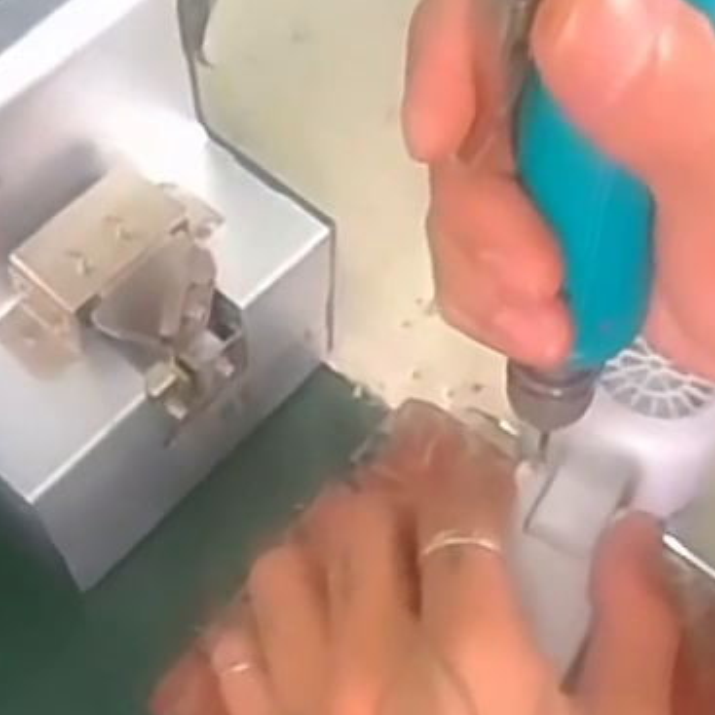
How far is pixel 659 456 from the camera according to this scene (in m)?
0.34

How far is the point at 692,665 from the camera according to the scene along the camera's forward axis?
0.33 m

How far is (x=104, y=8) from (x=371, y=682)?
7.24 inches

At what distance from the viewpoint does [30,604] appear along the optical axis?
374 mm

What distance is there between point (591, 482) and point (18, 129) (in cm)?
18.2

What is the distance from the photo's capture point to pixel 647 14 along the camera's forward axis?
0.634 feet

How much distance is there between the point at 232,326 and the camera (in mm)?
350

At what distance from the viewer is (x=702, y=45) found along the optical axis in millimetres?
199

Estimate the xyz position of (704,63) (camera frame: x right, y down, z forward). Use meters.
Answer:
(0.054, -0.045, 0.199)

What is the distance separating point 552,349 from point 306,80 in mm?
281

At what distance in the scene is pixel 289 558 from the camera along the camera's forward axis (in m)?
0.31

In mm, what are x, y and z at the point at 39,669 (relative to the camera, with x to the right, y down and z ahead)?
(-101, 99, 366)

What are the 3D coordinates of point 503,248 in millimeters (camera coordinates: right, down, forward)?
(28, -21, 242)

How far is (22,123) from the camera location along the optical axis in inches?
12.42

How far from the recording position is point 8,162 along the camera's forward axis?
316 millimetres
